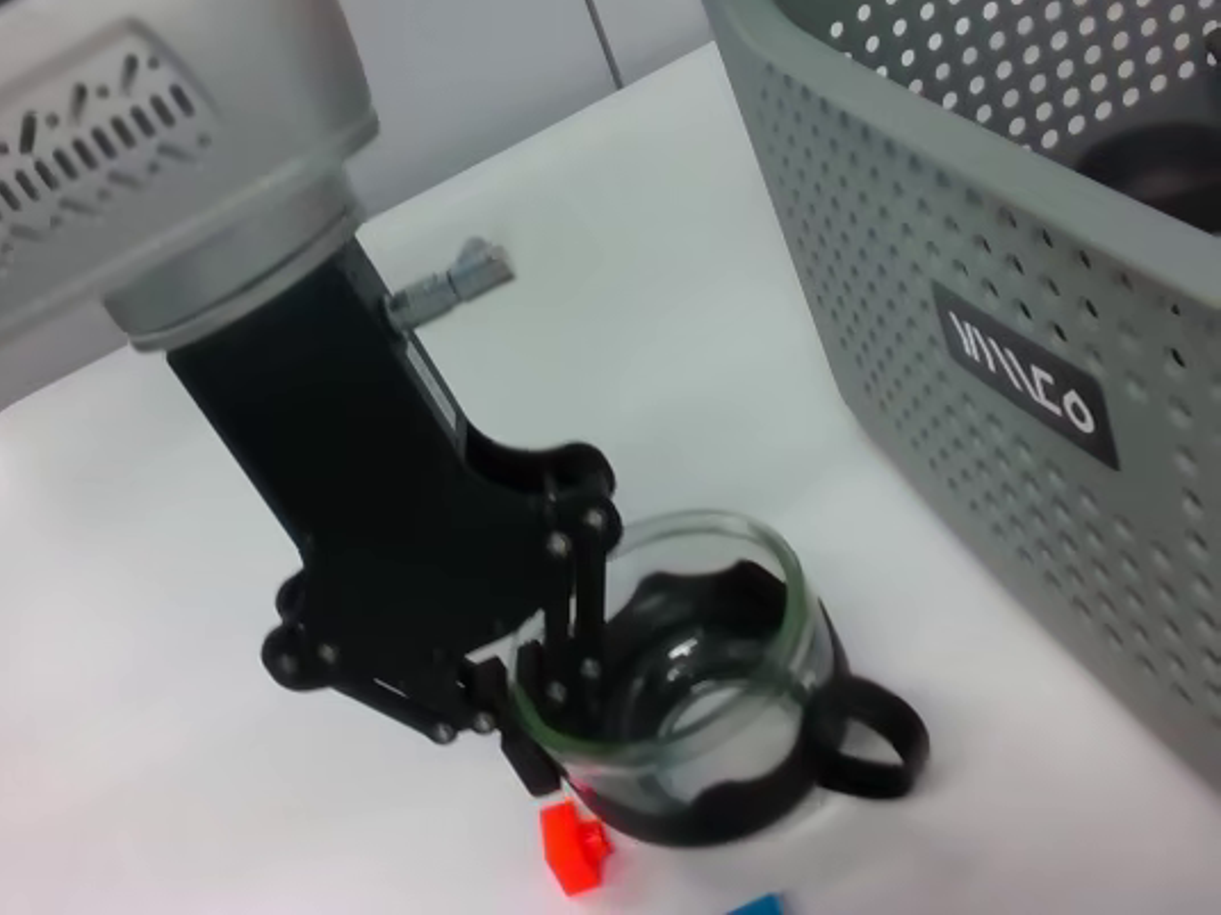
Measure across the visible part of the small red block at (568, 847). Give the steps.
Physical size ≈ 1.7 cm
Opposite edges: (544, 859), (605, 829)
Apparent size = sqrt((605 - 544)^2 + (859 - 829)^2) = 68 px
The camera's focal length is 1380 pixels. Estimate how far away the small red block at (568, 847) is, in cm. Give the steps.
Depth = focal length * physical size / apparent size = 1380 * 1.7 / 68 = 34.5 cm
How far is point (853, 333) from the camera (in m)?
0.381
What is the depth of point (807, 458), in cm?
43.0
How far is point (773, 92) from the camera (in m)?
0.340
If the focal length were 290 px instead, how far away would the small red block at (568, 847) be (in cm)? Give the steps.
Depth = focal length * physical size / apparent size = 290 * 1.7 / 68 = 7.2 cm
